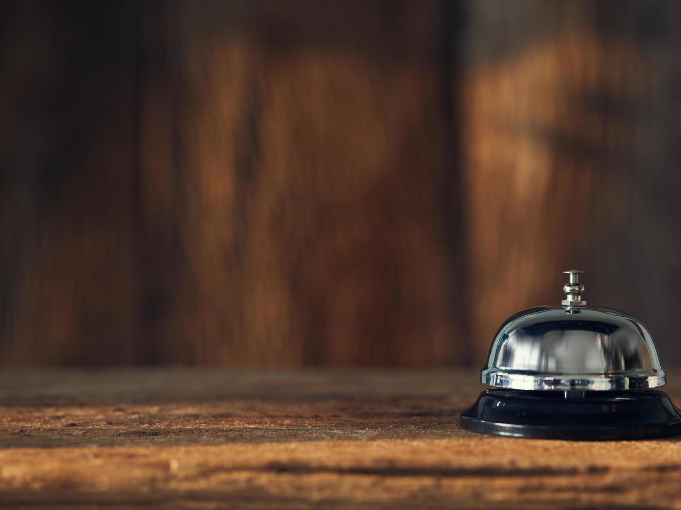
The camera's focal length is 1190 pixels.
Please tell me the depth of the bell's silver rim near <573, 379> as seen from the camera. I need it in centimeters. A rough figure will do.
around 44 centimeters

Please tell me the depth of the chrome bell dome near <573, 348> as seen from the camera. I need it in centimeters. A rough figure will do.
around 44 centimeters

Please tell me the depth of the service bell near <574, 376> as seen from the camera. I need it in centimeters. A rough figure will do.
around 44 centimeters

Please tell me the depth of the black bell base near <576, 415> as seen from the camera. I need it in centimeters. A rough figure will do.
around 44 centimeters

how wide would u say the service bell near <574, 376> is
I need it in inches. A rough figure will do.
around 3 inches

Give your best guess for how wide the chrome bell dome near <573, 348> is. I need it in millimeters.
around 62 millimeters

